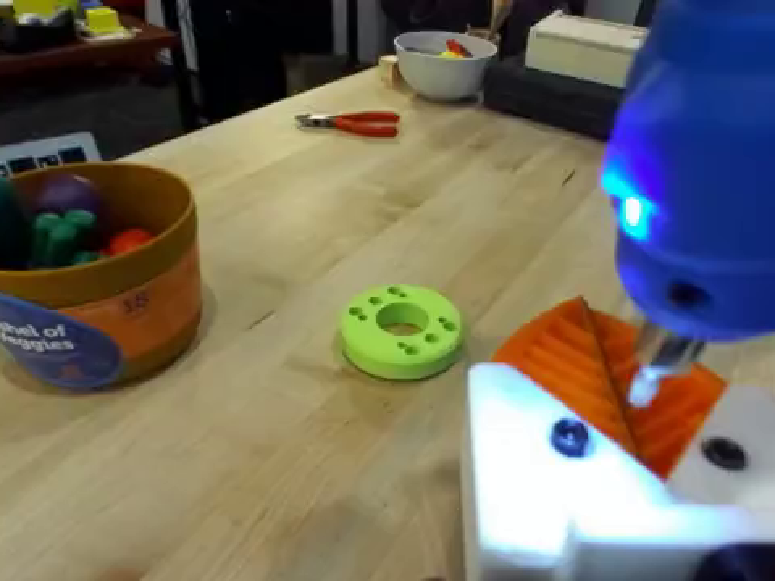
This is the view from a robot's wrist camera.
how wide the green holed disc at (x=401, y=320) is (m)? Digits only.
0.083
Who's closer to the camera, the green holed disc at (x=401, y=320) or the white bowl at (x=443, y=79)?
green holed disc
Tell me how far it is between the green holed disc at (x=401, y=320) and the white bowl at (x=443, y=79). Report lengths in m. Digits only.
0.506
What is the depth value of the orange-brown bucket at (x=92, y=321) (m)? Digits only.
0.335
